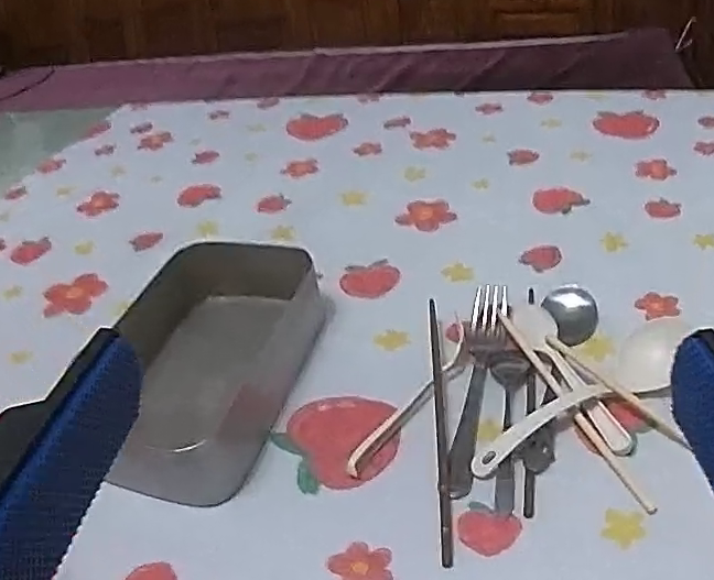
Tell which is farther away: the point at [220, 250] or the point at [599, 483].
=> the point at [220, 250]
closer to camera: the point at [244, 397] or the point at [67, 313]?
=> the point at [244, 397]
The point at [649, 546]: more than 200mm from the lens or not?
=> yes
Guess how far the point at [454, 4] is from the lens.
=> 1396mm
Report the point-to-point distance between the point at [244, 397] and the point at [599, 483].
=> 214mm
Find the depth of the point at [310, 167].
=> 754mm
